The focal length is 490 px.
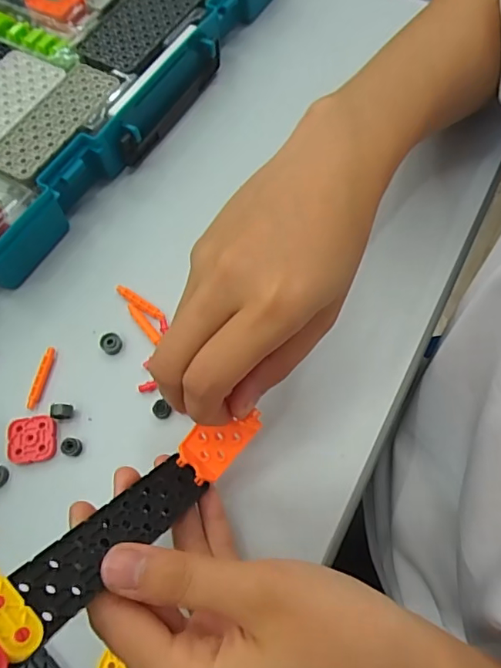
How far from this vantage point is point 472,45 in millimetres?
279

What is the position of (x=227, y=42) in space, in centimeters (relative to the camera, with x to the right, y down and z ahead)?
(-1.9, -24.0, 40.7)

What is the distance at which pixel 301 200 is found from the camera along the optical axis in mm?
200

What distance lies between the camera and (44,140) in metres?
0.32

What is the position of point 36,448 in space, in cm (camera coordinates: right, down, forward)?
(-11.9, 6.4, 27.4)

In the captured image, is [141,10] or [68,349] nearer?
[68,349]

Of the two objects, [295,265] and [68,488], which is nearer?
[295,265]

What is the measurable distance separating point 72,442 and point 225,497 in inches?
3.57

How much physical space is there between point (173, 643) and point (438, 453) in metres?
0.21

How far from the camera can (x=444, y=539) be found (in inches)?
12.71

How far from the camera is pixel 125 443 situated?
278 mm

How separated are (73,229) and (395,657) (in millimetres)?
300

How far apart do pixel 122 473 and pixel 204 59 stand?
310 mm

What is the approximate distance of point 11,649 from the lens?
0.15m

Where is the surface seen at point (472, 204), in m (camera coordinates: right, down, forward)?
(0.154, -0.090, 0.343)

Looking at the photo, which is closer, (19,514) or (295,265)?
(295,265)

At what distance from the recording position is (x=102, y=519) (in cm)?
20.4

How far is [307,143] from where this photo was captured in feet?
0.71

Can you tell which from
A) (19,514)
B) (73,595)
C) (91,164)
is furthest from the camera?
(91,164)

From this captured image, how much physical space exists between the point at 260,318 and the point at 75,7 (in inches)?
13.05

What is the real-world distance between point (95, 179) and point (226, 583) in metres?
0.28

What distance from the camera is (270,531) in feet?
0.86

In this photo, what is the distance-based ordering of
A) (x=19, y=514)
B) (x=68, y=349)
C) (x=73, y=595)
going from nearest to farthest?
(x=73, y=595) → (x=19, y=514) → (x=68, y=349)
